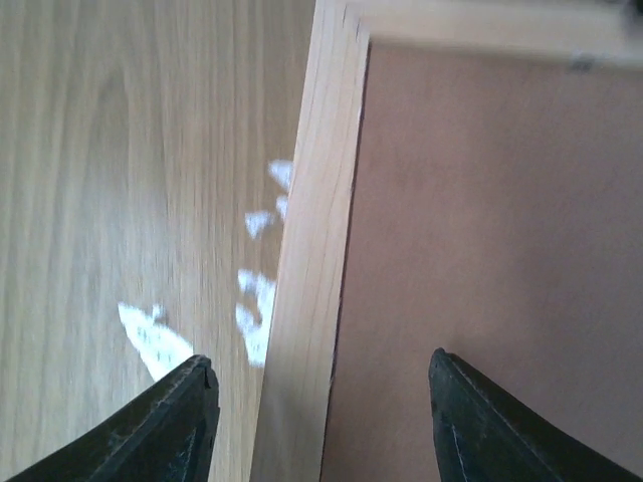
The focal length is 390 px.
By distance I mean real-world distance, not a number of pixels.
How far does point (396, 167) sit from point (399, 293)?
41mm

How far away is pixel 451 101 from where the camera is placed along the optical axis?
0.133 m

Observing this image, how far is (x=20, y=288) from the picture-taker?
0.441 feet

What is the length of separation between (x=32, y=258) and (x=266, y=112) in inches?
3.84

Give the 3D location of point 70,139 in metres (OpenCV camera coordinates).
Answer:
(-0.093, -0.038, 0.144)

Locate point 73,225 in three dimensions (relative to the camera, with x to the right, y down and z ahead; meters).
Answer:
(-0.088, -0.006, 0.138)

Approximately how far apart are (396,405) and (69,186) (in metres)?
0.135

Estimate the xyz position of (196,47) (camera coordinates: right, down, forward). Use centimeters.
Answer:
(-4.9, -7.5, 15.0)

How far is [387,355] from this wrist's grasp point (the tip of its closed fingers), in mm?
32

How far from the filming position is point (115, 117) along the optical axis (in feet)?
0.477

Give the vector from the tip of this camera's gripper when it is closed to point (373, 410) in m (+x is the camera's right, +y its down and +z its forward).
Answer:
(0.015, 0.018, 0.023)

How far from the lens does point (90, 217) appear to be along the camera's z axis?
0.139m

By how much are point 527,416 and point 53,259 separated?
14.9 centimetres

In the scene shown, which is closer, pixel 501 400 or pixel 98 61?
pixel 501 400

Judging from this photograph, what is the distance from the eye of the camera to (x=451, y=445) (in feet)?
0.274

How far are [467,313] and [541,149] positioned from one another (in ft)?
0.200

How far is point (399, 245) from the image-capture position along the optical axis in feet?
0.416

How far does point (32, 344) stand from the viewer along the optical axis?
5.17 inches

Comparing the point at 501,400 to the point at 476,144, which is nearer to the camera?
the point at 501,400

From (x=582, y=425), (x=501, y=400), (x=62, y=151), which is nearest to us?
(x=501, y=400)

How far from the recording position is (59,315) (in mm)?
133

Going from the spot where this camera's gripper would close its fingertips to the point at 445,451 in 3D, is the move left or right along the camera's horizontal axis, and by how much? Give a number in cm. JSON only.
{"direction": "right", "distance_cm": 2.7}

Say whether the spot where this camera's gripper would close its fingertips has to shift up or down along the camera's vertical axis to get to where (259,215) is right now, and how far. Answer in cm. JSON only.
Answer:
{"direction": "up", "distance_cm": 4.2}

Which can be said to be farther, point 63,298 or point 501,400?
point 63,298

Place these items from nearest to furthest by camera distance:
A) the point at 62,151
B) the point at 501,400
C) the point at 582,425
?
1. the point at 501,400
2. the point at 582,425
3. the point at 62,151

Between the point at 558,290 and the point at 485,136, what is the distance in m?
0.056

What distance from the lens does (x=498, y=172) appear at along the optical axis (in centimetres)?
13.0
